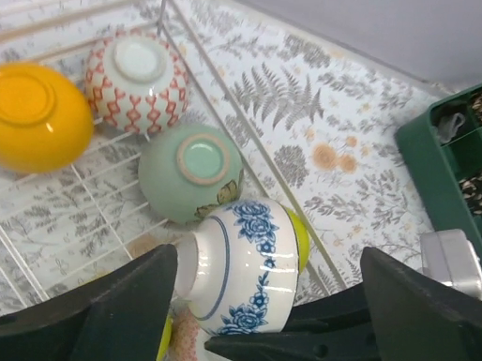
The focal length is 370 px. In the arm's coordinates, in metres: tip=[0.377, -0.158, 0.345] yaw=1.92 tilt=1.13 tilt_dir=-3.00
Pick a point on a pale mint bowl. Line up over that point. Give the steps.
Pale mint bowl: pixel (189, 165)
Going straight down, the gripper lands at: (204, 268)
Offset right in the image ≈ 0.007 m, after correcting for the viewing angle (in raw pixels, the point is left of the landing spot)
Offset up in the image ≈ 0.106 m
Image right, in the arm's axes = (cos(yaw), sin(yaw)) = (cos(1.92), sin(1.92)) = (-0.342, 0.940)
Image up, in the arm's axes = (-sin(yaw), cos(yaw)) = (-0.940, -0.342)
Move = offset right · image right + offset up · image up = 0.007 · (-0.342, 0.940) + 0.106 · (-0.940, -0.342) = (-0.102, -0.030) m
Goal = tip + move = (0.377, -0.158) + (-0.102, -0.030) = (0.275, -0.188) m
Distance to move = √((-0.102)² + (-0.030)²) = 0.106 m
Already lined up (within 0.02 m)? 0.106 ≥ 0.02, so no
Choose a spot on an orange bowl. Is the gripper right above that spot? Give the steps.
Orange bowl: pixel (36, 120)
Going straight down, the gripper lands at: (204, 268)
Offset right in the image ≈ -0.131 m
Offset up in the image ≈ 0.129 m
Image right, in the arm's axes = (cos(yaw), sin(yaw)) = (cos(1.92), sin(1.92)) = (-0.342, 0.940)
Image up, in the arm's axes = (-sin(yaw), cos(yaw)) = (-0.940, -0.342)
Move = offset right · image right + offset up · image up = -0.131 · (-0.342, 0.940) + 0.129 · (-0.940, -0.342) = (-0.076, -0.167) m
Goal = tip + move = (0.377, -0.158) + (-0.076, -0.167) = (0.301, -0.325) m
Distance to move = √((-0.076)² + (-0.167)²) = 0.183 m
Lined up (within 0.02 m)? 0.183 ≥ 0.02, so no
